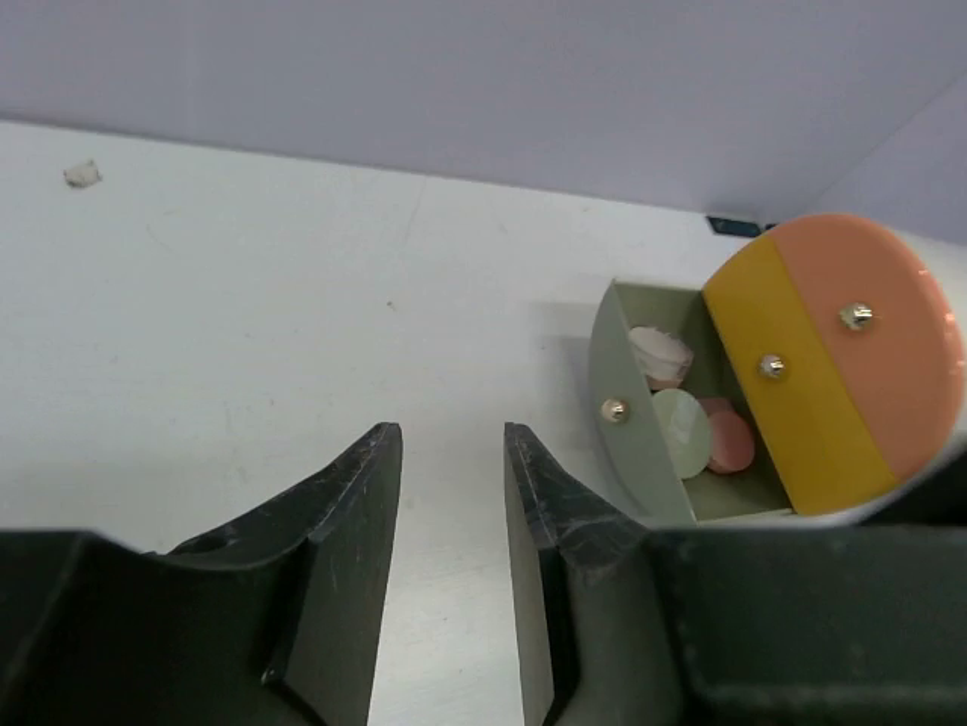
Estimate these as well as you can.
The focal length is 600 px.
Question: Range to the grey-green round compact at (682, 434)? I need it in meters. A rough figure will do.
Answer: Roughly 0.50 m.

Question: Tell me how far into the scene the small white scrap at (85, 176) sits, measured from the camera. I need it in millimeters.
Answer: Roughly 469 mm.

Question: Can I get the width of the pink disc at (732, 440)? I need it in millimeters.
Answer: Roughly 35 mm.

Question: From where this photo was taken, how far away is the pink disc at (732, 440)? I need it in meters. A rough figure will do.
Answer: Roughly 0.50 m.

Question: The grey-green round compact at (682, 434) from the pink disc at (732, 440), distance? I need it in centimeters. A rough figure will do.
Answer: Roughly 4 cm.

